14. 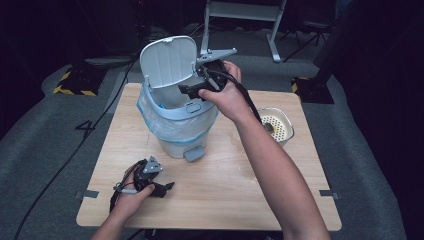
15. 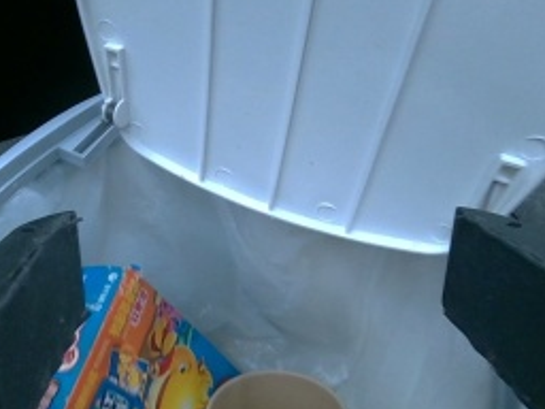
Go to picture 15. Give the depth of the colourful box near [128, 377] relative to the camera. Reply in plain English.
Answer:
Maybe 7.8 inches.
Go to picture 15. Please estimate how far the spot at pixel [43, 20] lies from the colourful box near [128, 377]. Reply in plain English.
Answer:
Best guess: 46.9 inches.
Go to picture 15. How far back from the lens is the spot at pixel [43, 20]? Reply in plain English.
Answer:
I'd say 44.0 inches.
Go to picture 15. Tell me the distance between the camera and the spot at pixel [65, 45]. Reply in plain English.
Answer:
The depth is 46.9 inches.
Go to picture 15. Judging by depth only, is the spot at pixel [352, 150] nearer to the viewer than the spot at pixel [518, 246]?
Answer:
no
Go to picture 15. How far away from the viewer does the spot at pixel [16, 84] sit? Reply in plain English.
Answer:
I'd say 46.3 inches.
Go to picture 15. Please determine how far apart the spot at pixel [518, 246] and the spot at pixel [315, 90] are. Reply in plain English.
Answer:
3.8 inches or so.
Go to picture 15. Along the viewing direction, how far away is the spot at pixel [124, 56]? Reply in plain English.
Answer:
Maybe 6.8 inches.
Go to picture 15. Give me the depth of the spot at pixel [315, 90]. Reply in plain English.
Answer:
The spot at pixel [315, 90] sits about 6.2 inches away.
